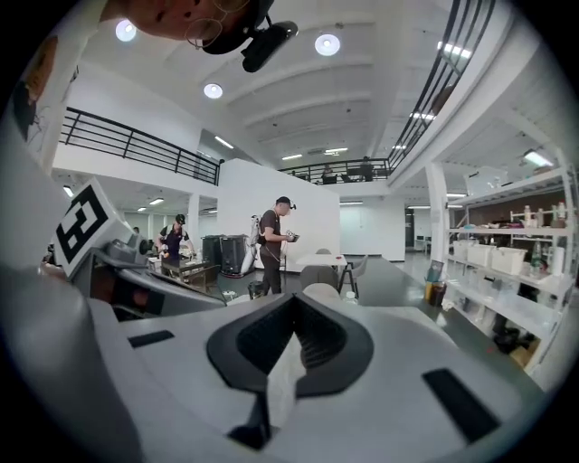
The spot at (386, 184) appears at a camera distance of 3.9 m.
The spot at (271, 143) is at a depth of 6.9 m.
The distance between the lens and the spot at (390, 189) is 3.8 m.
